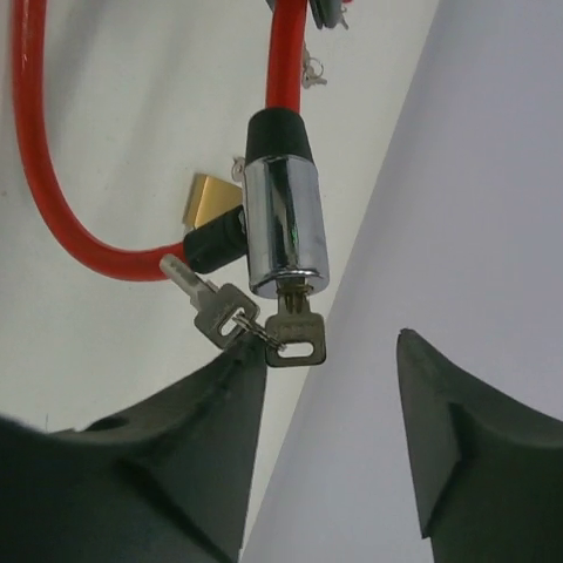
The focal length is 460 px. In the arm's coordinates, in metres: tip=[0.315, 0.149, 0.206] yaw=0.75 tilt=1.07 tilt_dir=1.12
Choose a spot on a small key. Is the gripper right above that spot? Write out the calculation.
Small key: pixel (219, 305)
Spot straight below the gripper: (10, 217)
Gap right in the image ~ -0.019 m (measured parallel to the ground, though from here the point appears right of the landing spot)
Gap up in the image ~ 0.013 m (measured parallel to the ground, though from here the point appears below the landing spot)
Image right, in the arm's axes = (cos(yaw), sin(yaw)) = (cos(0.75), sin(0.75)) = (0.732, 0.682)
Image up, in the arm's axes = (-sin(yaw), cos(yaw)) = (-0.682, 0.732)
Move = gap right * image right + gap up * image up = -0.019 * (0.732, 0.682) + 0.013 * (-0.682, 0.732) = (-0.023, -0.003) m
Target = tip + move = (0.315, 0.149) + (-0.023, -0.003) = (0.292, 0.146) m
Length of the move = sqrt((-0.023)**2 + (-0.003)**2) = 0.023 m
Lined up (within 0.02 m)? 0.023 >= 0.02, so no
